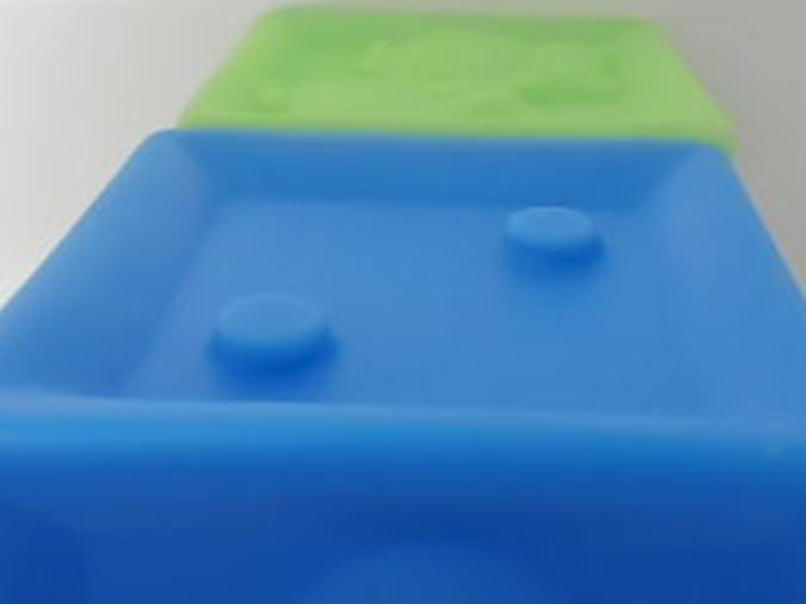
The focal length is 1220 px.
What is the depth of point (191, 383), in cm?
7.2
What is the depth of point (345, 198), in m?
0.105
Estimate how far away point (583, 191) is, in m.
0.106
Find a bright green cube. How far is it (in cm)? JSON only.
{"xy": [313, 68], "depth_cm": 13.6}
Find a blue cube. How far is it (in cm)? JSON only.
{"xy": [352, 427], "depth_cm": 6.7}
